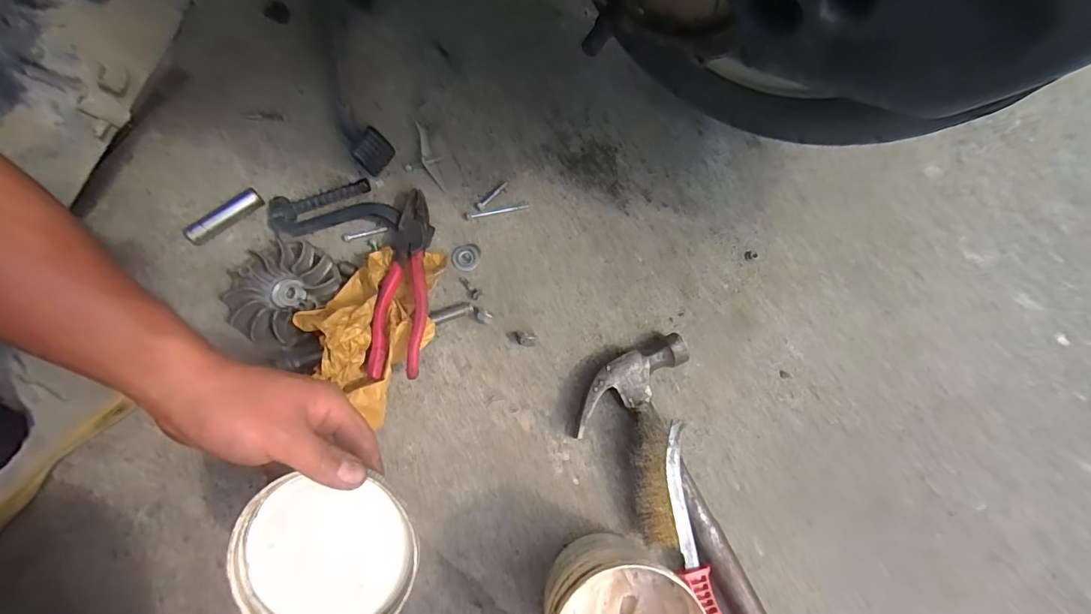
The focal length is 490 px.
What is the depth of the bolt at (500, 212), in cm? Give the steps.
Edges: (464, 216), (528, 207)
Actual span ≈ 7.3 cm
Apparent span = sqrt((528 - 464)^2 + (216 - 207)^2) = 65 px
Depth = focal length * actual span / apparent span = 490 * 7.3 / 65 = 55.0 cm
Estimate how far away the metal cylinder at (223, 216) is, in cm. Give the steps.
Edges: (188, 239), (259, 194)
Actual span ≈ 9.1 cm
Apparent span = sqrt((259 - 188)^2 + (239 - 194)^2) = 84 px
Depth = focal length * actual span / apparent span = 490 * 9.1 / 84 = 53.1 cm
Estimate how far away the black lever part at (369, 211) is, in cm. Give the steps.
Edges: (268, 220), (400, 211)
Actual span ≈ 14.3 cm
Apparent span = sqrt((400 - 268)^2 + (220 - 211)^2) = 132 px
Depth = focal length * actual span / apparent span = 490 * 14.3 / 132 = 53.1 cm
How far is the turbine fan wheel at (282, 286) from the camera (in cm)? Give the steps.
Edges: (311, 244), (241, 333)
Actual span ≈ 11.7 cm
Apparent span = sqrt((311 - 241)^2 + (333 - 244)^2) = 113 px
Depth = focal length * actual span / apparent span = 490 * 11.7 / 113 = 50.7 cm
